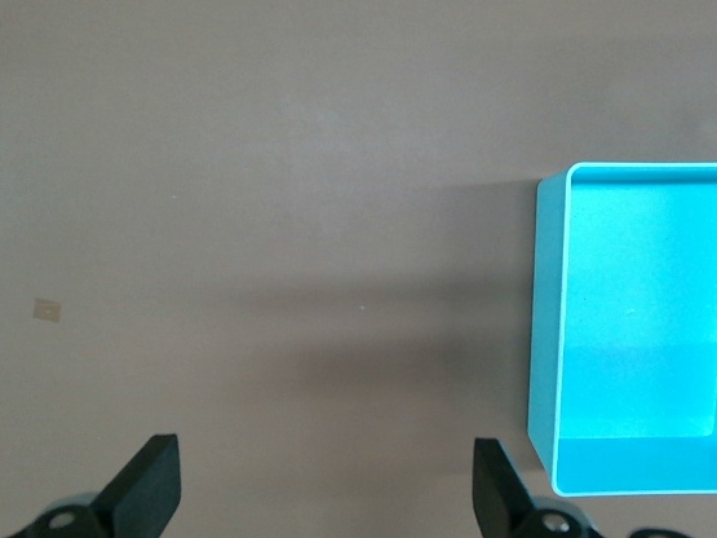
Can you tell how far pixel (416, 109) is from the camera?
=> ~53.7 cm
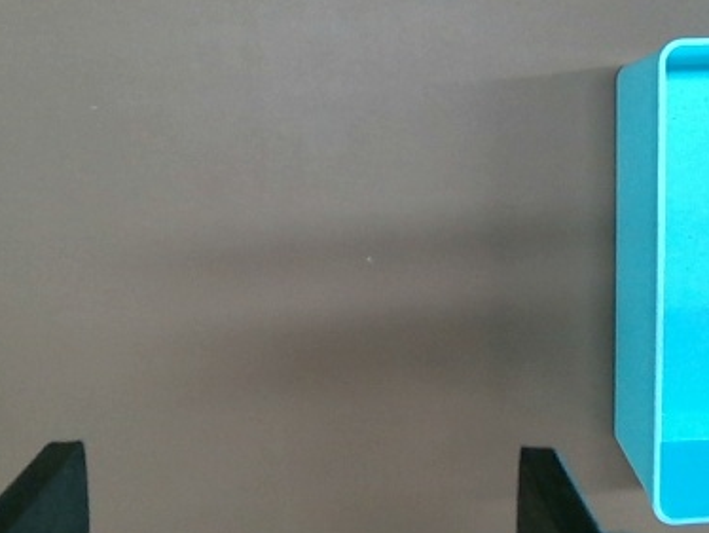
Can you tell how far pixel (205, 503) is from the camera?
=> ~61.5 cm
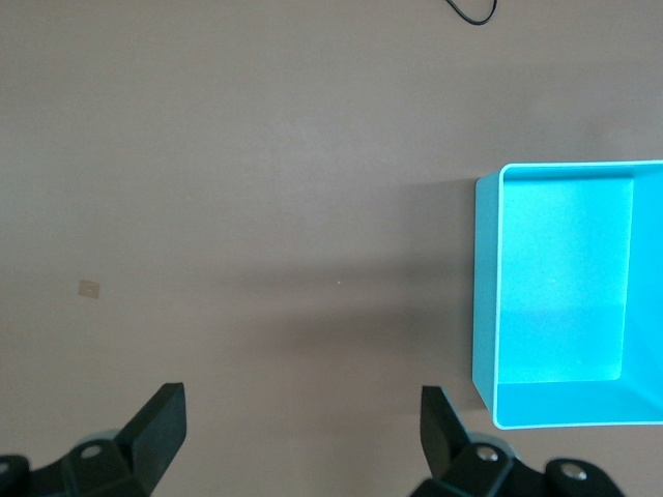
Can you tell how far pixel (54, 123) is from the camera?
=> ~54.2 cm
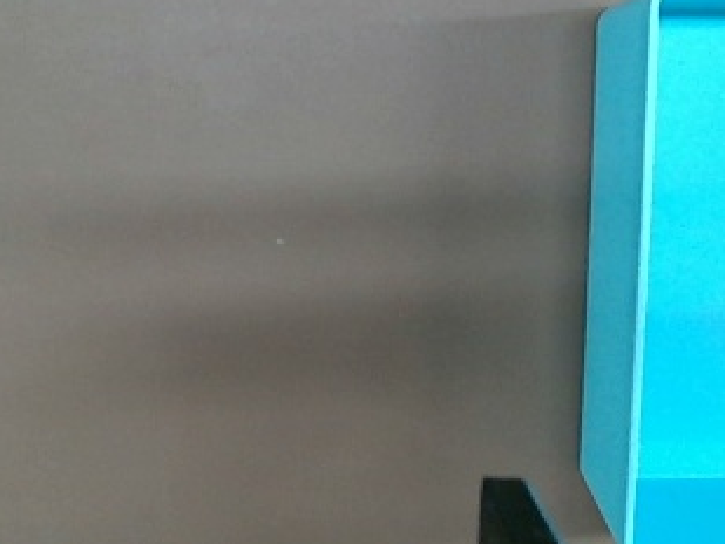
Can you tell how far pixel (470, 80) is from the camera?
=> ~55.2 cm
